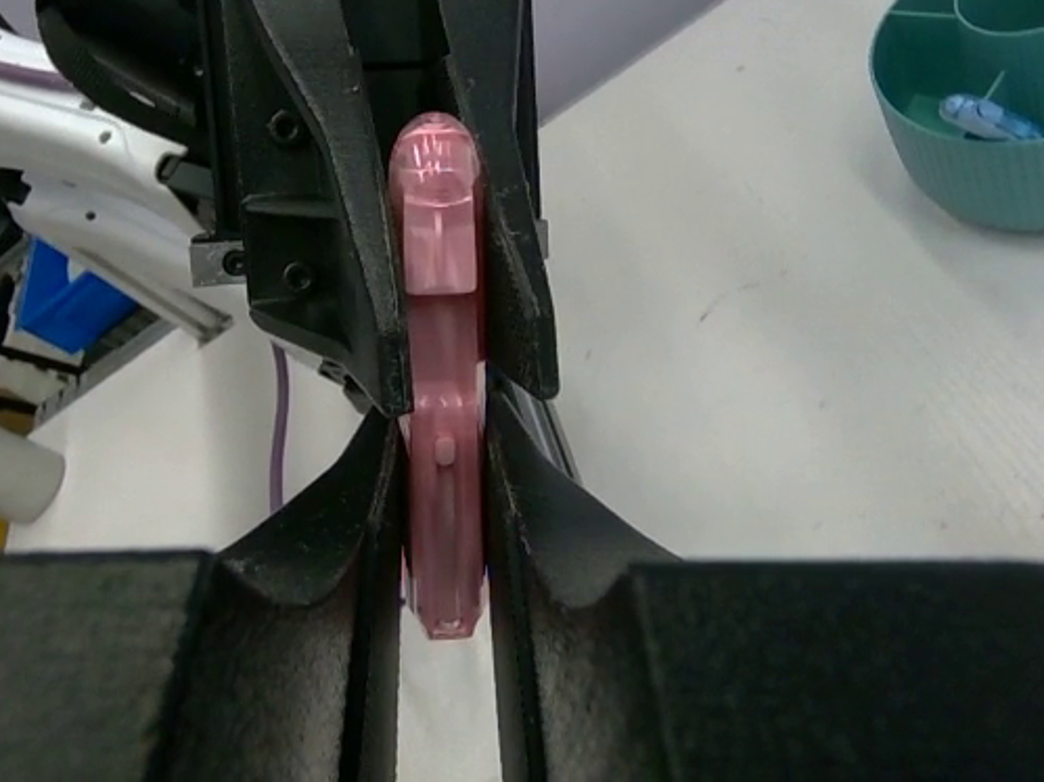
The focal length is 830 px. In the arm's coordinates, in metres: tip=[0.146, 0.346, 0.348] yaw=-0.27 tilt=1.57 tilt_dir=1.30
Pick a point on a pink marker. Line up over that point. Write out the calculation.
Pink marker: at (432, 166)
Where the gripper would land: (878, 731)
Gap right in the image ≈ 0.027 m, ignoring height (the point only appears left of the landing spot because of the viewpoint)
Gap up in the image ≈ 0.005 m
Image right, in the arm's axes = (cos(yaw), sin(yaw)) = (cos(-0.27), sin(-0.27)) = (0.964, -0.267)
Image up, in the arm's axes = (-sin(yaw), cos(yaw)) = (0.267, 0.964)
Move = gap right × image right + gap up × image up = 0.027 × (0.964, -0.267) + 0.005 × (0.267, 0.964) = (0.027, -0.002) m
Goal = tip + move = (0.146, 0.346) + (0.027, -0.002) = (0.173, 0.344) m
Length of the move = √(0.027² + (-0.002)²) = 0.027 m
Lined up to begin with (within 0.02 m)? 0.027 ≥ 0.02, so no
